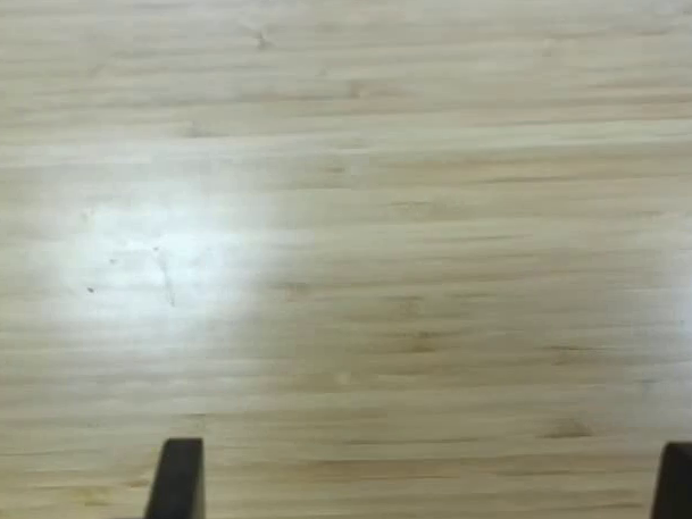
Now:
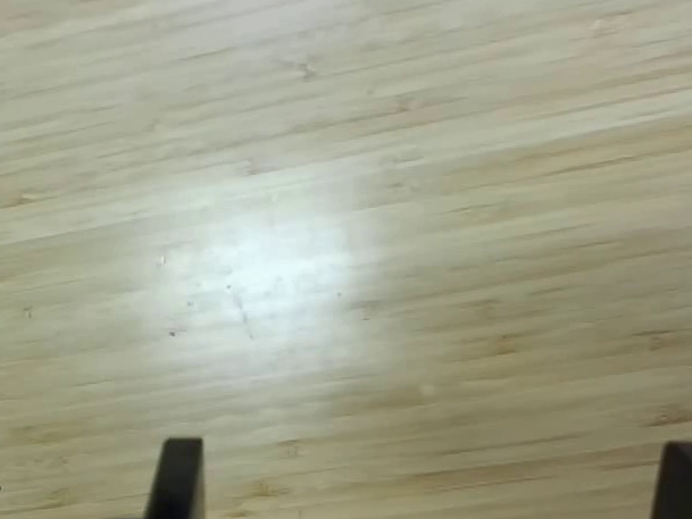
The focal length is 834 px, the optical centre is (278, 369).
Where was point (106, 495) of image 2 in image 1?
[2, 450]
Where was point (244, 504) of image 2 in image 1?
[144, 474]
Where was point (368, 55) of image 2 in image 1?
[326, 36]
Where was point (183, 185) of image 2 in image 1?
[121, 138]
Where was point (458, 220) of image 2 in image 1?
[393, 214]
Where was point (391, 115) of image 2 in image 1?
[341, 99]
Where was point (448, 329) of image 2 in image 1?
[370, 321]
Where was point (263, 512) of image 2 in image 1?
hidden
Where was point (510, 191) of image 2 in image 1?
[447, 193]
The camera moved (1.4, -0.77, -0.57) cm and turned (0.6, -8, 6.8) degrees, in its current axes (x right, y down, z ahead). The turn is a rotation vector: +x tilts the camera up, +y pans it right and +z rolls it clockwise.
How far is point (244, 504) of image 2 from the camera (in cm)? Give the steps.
Same point in image 1: (144, 474)
Lens distortion: small
With the camera's turn undone = (144, 474) rotated by (-0.6, 8, -6.8) degrees = (275, 490)
Disparity in x = 275 − 244 = 31 px
Pixels from centre = 275 − 278 = -3 px
Depth = (focal length × move right − pixels from centre × move ahead) ÷ disparity = (834 × 1.4 − (-3) × (-0.57)) ÷ 31 = (1167.6 − 1.71) ÷ 31 = 1165.89 ÷ 31 = 37.6 cm
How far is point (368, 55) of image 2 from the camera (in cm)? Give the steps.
Same point in image 1: (326, 36)
Lens distortion: small
With the camera's turn undone = (326, 36) rotated by (-0.6, 8, -6.8) degrees = (404, 31)
Disparity in x = 404 − 368 = 36 px
Pixels from centre = 404 − 278 = 126 px
Depth = (focal length × move right − pixels from centre × move ahead) ÷ disparity = (834 × 1.4 − 126 × (-0.57)) ÷ 36 = (1167.6 − (-71.82)) ÷ 36 = 1239.42 ÷ 36 = 34.4 cm
